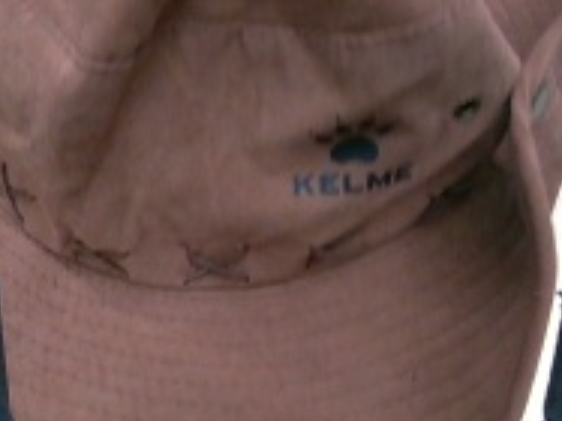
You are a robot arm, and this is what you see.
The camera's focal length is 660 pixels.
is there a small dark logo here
Yep.
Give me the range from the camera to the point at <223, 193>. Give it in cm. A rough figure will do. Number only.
19
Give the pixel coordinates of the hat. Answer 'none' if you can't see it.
<184, 205>
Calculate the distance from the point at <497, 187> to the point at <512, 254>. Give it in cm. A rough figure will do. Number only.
2
